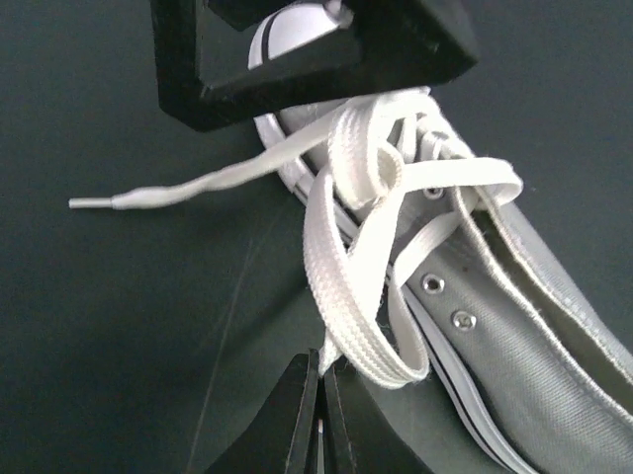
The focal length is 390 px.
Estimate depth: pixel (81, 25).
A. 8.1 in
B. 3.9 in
A

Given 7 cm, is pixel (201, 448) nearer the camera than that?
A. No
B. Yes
A

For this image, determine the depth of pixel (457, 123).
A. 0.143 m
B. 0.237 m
B

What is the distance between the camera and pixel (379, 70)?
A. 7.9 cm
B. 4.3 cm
A

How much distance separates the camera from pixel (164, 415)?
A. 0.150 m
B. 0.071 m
A

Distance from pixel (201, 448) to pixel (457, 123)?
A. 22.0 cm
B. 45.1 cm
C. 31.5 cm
A

